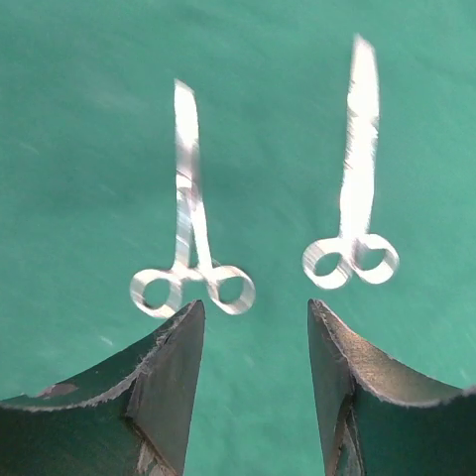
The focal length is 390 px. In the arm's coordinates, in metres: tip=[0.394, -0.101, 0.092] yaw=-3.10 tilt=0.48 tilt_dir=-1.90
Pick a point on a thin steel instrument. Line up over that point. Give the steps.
Thin steel instrument: at (190, 212)
Where the gripper would land: (236, 234)
Gap right in the image ≈ -0.023 m
Gap up in the image ≈ 0.014 m
Image right, in the arm's axes = (cos(yaw), sin(yaw)) = (cos(-3.10), sin(-3.10)) = (-0.999, -0.042)
Image up, in the arm's axes = (-sin(yaw), cos(yaw)) = (0.042, -0.999)
Move = gap right × image right + gap up × image up = -0.023 × (-0.999, -0.042) + 0.014 × (0.042, -0.999) = (0.024, -0.013) m
Goal = tip + move = (0.394, -0.101) + (0.024, -0.013) = (0.418, -0.114) m
Length of the move = √(0.024² + (-0.013)²) = 0.027 m
Already lined up (within 0.02 m)? 0.027 ≥ 0.02, so no
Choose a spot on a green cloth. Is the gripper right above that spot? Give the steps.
Green cloth: at (65, 128)
Where the gripper would land: (236, 234)
Gap right in the image ≈ -0.077 m
Gap up in the image ≈ 0.058 m
Image right, in the arm's axes = (cos(yaw), sin(yaw)) = (cos(-3.10), sin(-3.10)) = (-0.999, -0.042)
Image up, in the arm's axes = (-sin(yaw), cos(yaw)) = (0.042, -0.999)
Move = gap right × image right + gap up × image up = -0.077 × (-0.999, -0.042) + 0.058 × (0.042, -0.999) = (0.079, -0.055) m
Goal = tip + move = (0.394, -0.101) + (0.079, -0.055) = (0.473, -0.156) m
Length of the move = √(0.079² + (-0.055)²) = 0.096 m
Lined up (within 0.02 m)? 0.096 ≥ 0.02, so no
